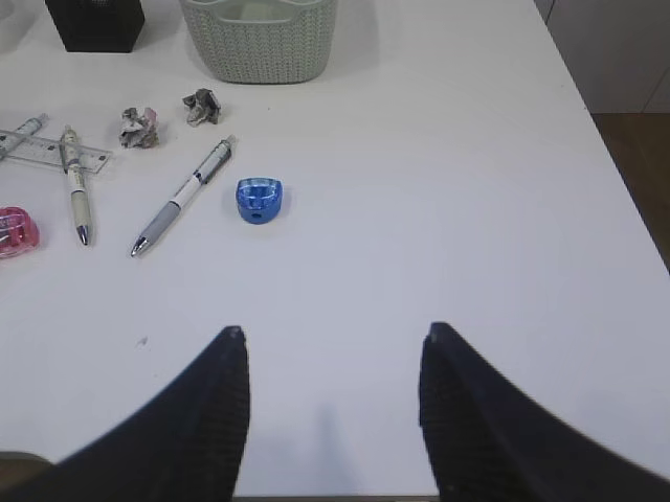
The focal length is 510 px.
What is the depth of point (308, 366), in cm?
34.8
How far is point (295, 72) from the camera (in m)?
0.527
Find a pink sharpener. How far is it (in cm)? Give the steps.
Location: (19, 234)
Opposite edges: (19, 208), (19, 253)
Span in pixels = 253 − 208 = 45 px
Physical span ≈ 3.7 cm
Distance = focal length × physical span / span in pixels = 510 × 3.7 / 45 = 41.9 cm
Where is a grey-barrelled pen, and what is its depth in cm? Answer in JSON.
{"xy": [222, 152], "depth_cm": 46.5}
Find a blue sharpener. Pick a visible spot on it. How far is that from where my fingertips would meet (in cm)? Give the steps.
Where the fingertips would meet: pixel (331, 338), depth ≈ 12.1 cm
Blue sharpener: pixel (259, 196), depth ≈ 42.4 cm
Ahead = object depth − fingertip depth = 42.4 − 12.1 = 30.3 cm
Right of the fingertips ≈ -6.3 cm
Down from the fingertips ≈ -5.4 cm
Straight-line distance = √(ahead² + right² + down²) = √(30.3² + (-6.3)² + (-5.4)²) = 31.4 cm
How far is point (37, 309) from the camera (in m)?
0.373
